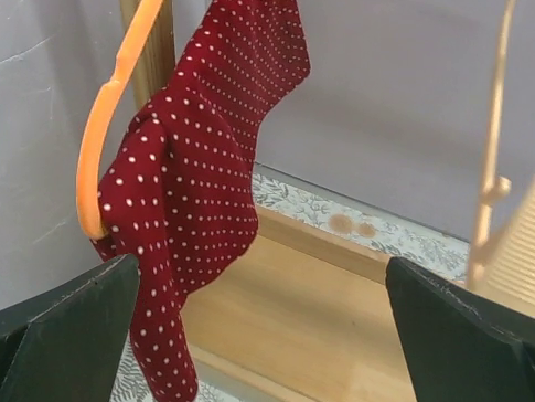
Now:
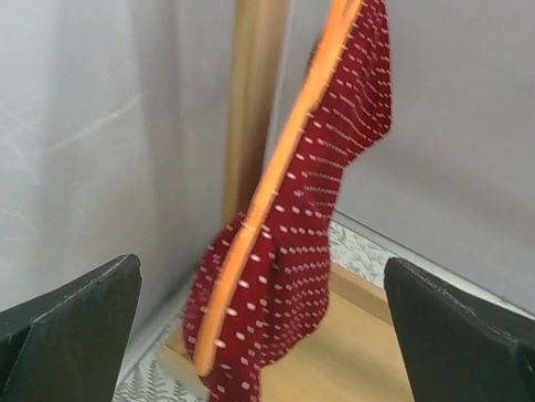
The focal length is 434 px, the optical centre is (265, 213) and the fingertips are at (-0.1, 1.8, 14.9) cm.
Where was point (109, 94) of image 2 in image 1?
[7, 34]
